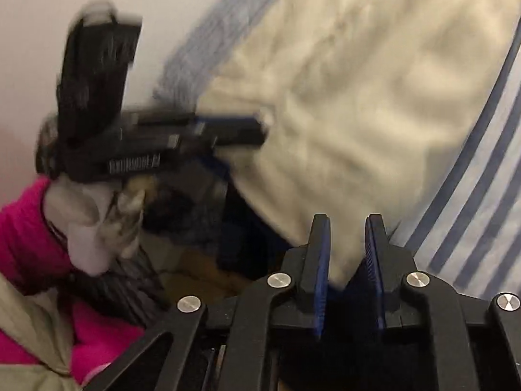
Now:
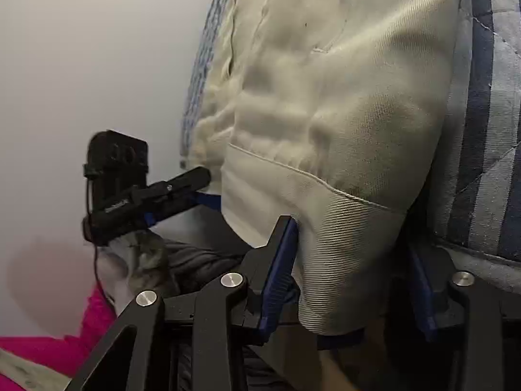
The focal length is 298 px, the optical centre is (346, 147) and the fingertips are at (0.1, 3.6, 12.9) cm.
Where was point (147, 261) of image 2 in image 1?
[125, 204]
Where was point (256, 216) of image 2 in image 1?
[272, 191]
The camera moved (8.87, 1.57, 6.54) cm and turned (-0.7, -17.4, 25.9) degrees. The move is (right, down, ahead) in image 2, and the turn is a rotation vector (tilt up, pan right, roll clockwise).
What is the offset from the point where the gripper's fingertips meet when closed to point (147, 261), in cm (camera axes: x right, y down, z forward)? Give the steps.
Same point in image 1: (125, 204)
Lens distortion: large, but it has little effect on this depth
Corrected for the turn = (125, 204) rotated by (0.7, 17.4, -25.9) degrees = (278, 253)
Parallax in x = 278 − 147 = 131 px
Pixels from centre = 278 − 346 = -68 px
Depth = (focal length × move right − pixels from centre × move ahead) / parallax = (298 × 8.87 − (-68) × 6.54) / 131 = (2643.26 − (-444.72)) / 131 = 3087.98 / 131 = 23.6 cm
Right of the camera ≈ -20.0 cm
Down from the camera ≈ 11.5 cm
From the fingertips = (right, down, depth) − fingertips = (-20.0, 11.5, 23.6) − (0.1, 3.6, 12.9) = (-20.1, 7.9, 10.7) cm
Would the fingertips close on that exact spot? no
